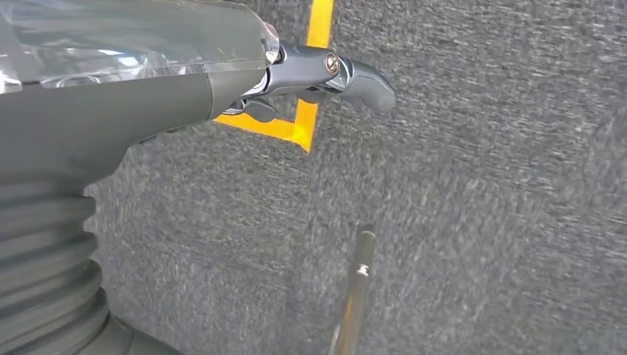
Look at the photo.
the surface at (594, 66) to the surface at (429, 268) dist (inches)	7.3
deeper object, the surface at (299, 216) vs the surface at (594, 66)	surface at (299, 216)
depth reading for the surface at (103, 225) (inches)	14.8
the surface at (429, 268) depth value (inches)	10.9
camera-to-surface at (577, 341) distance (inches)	10.3
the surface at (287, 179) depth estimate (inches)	11.2
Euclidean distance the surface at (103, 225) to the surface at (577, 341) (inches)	19.3
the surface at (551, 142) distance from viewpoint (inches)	8.6
